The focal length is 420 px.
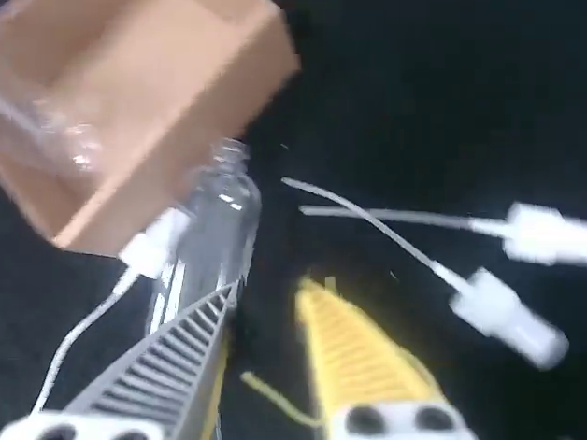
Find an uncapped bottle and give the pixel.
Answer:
(216, 222)

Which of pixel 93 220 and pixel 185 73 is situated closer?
pixel 93 220

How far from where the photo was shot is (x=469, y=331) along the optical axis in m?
0.205

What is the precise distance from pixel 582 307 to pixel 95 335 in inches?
10.51

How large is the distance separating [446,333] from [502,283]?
3.5 centimetres

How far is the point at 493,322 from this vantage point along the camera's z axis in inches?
7.95

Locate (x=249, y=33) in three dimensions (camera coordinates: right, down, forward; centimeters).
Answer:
(-2.2, -9.4, 21.1)

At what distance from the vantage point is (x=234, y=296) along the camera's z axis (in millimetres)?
119

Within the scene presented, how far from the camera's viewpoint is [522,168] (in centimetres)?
21.3

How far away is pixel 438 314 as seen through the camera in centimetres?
21.0

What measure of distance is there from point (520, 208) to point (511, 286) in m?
0.038

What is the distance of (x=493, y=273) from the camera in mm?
207

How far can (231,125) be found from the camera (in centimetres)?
24.7

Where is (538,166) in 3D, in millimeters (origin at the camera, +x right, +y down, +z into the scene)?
(120, -26, 210)

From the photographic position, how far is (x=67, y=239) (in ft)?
0.702

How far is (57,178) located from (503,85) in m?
0.269
